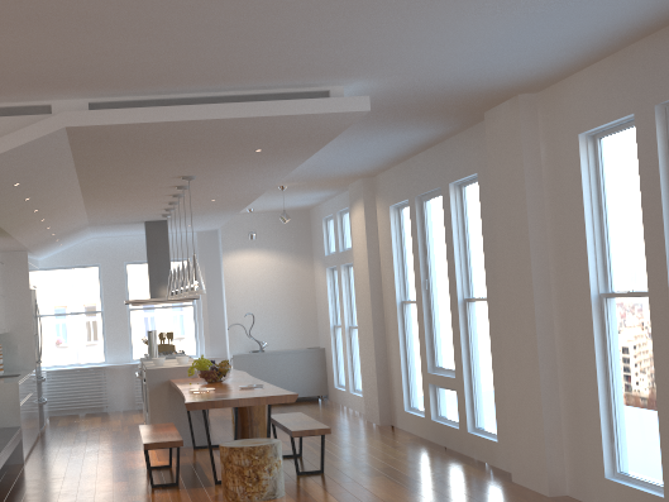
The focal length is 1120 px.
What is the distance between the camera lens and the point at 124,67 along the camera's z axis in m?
5.80

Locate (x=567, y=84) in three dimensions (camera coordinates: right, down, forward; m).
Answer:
(1.45, -1.05, 7.26)

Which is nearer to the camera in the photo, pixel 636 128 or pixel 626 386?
pixel 636 128

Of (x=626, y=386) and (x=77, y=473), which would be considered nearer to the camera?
(x=626, y=386)

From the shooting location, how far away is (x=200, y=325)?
16.3 metres

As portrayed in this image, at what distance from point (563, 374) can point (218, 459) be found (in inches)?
155

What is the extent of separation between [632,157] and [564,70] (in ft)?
2.31

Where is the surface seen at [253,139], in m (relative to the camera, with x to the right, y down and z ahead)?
(-0.54, -0.75, 7.53)

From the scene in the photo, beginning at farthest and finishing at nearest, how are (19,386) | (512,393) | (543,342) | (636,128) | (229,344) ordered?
(229,344) > (19,386) > (512,393) > (543,342) > (636,128)

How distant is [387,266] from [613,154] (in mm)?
5224

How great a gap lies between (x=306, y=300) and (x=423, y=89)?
9133 mm

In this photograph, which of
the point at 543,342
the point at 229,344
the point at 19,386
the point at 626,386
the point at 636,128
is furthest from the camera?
the point at 229,344

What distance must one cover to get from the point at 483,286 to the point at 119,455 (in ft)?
13.5

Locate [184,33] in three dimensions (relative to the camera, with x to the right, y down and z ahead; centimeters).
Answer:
(-70, -101, 520)

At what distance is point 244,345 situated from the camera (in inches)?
626

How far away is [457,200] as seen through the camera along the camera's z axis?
9740mm

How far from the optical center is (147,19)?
16.0 feet

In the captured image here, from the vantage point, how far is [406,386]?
11690mm

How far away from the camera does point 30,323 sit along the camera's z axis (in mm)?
13356

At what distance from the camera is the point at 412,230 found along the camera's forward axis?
10950 mm

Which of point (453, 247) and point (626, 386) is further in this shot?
point (453, 247)

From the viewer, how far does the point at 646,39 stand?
6220mm

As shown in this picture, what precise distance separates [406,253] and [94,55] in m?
6.57
